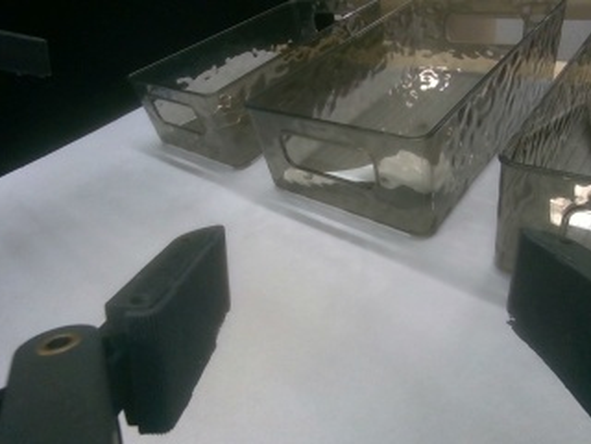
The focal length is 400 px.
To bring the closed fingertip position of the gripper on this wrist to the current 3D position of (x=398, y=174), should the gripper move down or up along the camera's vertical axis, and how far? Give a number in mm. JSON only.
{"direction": "up", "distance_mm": 35}

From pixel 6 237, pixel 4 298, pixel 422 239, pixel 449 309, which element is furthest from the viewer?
pixel 6 237

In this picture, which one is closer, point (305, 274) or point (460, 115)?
point (460, 115)

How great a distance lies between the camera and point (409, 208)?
0.823 ft

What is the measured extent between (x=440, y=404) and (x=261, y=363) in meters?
0.096

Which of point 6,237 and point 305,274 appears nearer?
point 305,274

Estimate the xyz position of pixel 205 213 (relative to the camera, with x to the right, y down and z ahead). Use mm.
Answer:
(-74, -7, 345)

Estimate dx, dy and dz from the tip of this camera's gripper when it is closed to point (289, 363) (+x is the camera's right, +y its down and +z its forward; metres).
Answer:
(-0.022, 0.070, 0.107)

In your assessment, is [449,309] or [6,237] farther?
[6,237]

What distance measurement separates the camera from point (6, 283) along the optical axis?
0.339 metres

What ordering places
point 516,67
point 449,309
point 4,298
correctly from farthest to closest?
point 4,298
point 516,67
point 449,309

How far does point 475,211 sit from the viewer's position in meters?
0.267

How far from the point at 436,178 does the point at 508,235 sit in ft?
0.176

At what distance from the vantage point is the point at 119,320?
0.065m

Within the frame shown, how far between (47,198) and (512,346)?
445 millimetres

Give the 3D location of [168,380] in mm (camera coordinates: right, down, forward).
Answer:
(-21, 26, 68)

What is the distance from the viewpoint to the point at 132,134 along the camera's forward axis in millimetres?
512

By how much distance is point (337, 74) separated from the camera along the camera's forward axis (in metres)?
0.369

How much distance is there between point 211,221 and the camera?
1.101ft

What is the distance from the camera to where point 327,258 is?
270mm

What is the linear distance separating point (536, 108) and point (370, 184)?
0.105 meters

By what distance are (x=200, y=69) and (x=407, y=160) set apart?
1.135 ft

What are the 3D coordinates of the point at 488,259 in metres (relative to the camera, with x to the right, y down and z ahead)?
(0.117, 0.023, 0.234)

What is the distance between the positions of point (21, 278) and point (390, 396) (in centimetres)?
30.6

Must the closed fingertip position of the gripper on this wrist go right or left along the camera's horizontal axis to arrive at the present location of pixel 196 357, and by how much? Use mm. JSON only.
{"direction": "left", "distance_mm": 38}

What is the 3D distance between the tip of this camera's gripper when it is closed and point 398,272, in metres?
0.143

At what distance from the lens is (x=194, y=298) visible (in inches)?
3.06
